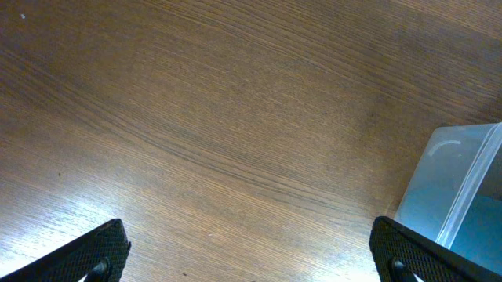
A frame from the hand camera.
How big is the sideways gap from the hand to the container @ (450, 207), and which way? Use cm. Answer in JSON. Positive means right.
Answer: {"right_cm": 16.6}
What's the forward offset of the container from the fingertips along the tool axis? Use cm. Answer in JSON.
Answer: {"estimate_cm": 9.3}
